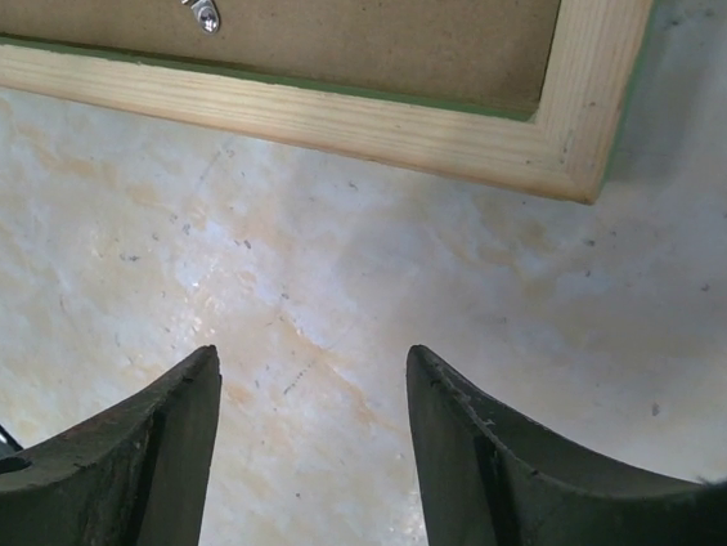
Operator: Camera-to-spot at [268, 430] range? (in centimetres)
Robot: 22.9 centimetres.
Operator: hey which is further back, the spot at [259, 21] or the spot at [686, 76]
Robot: The spot at [259, 21].
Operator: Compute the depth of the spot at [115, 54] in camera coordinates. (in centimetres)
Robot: 17.1 centimetres.
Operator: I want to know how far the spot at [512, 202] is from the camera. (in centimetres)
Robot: 14.5 centimetres.
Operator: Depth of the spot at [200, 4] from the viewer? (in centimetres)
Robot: 15.1 centimetres.
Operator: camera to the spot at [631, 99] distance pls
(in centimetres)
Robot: 12.3 centimetres.
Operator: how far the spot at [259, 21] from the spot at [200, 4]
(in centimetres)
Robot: 1.8 centimetres.
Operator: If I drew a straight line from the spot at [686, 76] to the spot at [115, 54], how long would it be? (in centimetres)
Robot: 15.7 centimetres.
